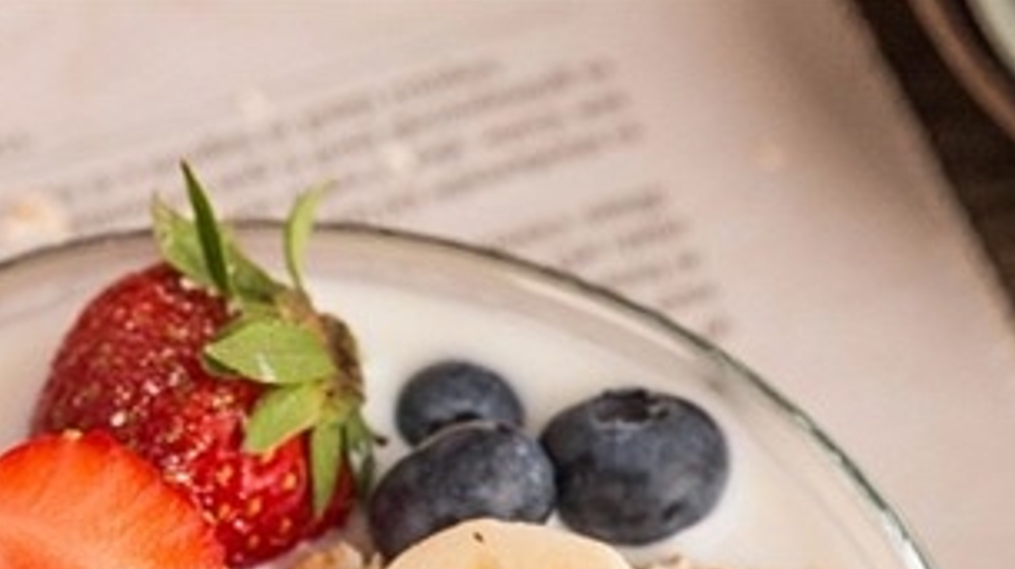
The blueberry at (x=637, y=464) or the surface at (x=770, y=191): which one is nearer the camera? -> The blueberry at (x=637, y=464)
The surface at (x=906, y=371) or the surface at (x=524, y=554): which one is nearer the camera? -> The surface at (x=524, y=554)
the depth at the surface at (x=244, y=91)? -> 488 mm
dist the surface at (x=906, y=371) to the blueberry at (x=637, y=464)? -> 102 mm
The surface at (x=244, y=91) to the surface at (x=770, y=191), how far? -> 65 mm
